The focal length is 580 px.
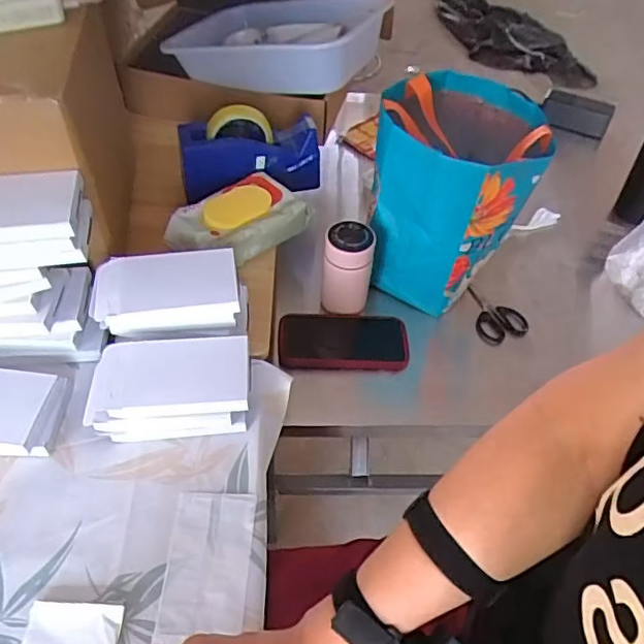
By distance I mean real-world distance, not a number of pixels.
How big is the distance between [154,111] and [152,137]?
0.094 meters

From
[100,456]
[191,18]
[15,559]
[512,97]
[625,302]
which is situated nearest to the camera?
[15,559]

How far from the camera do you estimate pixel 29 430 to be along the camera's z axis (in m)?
0.584

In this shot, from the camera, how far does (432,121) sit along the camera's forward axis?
82.2 cm

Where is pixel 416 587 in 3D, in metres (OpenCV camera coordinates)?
(0.060, 0.169, 0.367)

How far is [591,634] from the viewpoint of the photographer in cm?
27.1

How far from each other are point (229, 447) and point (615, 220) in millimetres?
787

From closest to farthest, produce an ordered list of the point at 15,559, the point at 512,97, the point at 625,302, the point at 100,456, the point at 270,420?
1. the point at 15,559
2. the point at 100,456
3. the point at 270,420
4. the point at 512,97
5. the point at 625,302

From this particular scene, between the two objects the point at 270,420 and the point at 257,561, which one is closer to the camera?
the point at 257,561

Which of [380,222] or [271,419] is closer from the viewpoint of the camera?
[271,419]

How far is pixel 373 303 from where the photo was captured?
86.6 cm

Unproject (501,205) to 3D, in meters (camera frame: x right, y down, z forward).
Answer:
(0.218, -0.142, 0.706)

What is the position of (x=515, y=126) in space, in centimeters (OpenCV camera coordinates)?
(26.7, -27.0, 79.9)

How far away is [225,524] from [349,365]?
0.275 m

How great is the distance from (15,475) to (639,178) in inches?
39.12

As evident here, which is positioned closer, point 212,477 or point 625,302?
point 212,477

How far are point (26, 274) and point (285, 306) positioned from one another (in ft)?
1.082

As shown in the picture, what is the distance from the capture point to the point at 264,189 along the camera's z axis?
2.730 feet

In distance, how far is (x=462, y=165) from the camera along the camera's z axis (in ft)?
2.159

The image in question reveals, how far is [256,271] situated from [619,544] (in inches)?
23.97

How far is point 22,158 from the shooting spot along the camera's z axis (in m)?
0.602

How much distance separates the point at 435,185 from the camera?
0.698m

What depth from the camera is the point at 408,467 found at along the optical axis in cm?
91.9
